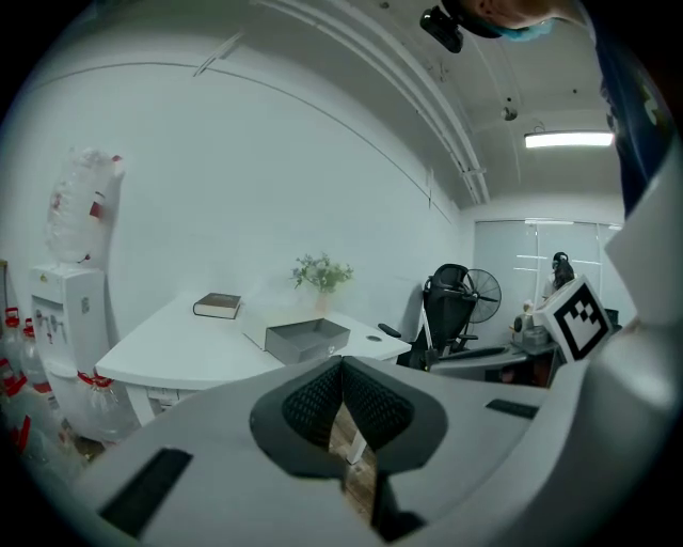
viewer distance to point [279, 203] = 0.842 metres
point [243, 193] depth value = 0.725 metres
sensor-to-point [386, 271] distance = 1.414 metres
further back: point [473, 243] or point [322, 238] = point [473, 243]
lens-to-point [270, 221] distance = 0.823 metres
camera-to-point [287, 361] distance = 0.333 metres
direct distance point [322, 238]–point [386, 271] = 0.690 metres
